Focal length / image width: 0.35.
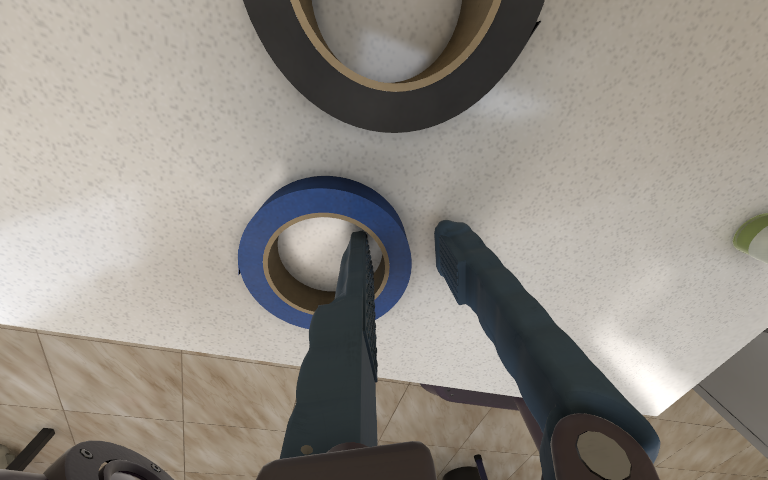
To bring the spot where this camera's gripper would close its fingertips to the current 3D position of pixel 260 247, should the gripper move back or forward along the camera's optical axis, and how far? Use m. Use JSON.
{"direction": "back", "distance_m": 0.024}

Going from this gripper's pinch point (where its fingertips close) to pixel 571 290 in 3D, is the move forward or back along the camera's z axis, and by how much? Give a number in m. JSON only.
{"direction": "forward", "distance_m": 0.044}

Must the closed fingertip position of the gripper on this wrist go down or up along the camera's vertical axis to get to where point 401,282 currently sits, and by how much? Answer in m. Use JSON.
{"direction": "down", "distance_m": 0.021}

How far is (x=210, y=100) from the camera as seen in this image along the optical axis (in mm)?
161

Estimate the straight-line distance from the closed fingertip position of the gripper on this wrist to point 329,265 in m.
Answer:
0.037

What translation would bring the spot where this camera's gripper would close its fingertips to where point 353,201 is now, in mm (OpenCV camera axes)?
(-8, -31, -34)

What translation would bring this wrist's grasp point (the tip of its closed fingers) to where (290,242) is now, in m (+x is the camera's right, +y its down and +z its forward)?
(-0.058, -0.007, 0.004)

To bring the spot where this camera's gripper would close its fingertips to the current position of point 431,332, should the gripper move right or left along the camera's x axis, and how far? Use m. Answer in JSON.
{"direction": "right", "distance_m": 0.052}

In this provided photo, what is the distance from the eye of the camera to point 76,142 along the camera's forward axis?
6.58 inches

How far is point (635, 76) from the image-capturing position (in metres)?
0.170

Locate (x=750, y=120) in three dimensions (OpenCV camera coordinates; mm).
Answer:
(237, -77, 186)

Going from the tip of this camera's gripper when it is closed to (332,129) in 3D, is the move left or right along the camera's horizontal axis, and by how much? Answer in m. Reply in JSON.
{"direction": "left", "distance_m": 0.021}

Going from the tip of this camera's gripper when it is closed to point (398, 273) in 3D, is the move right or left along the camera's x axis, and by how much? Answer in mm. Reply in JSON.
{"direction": "right", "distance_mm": 19}

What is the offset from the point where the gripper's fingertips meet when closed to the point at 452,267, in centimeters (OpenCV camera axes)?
(4.8, 0.7, -4.1)

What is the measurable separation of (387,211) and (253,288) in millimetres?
104

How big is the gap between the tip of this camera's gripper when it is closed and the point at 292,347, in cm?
12.6

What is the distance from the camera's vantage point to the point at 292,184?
180mm

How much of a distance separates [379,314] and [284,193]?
0.355 feet

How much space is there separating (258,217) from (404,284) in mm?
103

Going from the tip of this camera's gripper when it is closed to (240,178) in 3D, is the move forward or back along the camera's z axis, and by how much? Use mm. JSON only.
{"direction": "back", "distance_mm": 20}
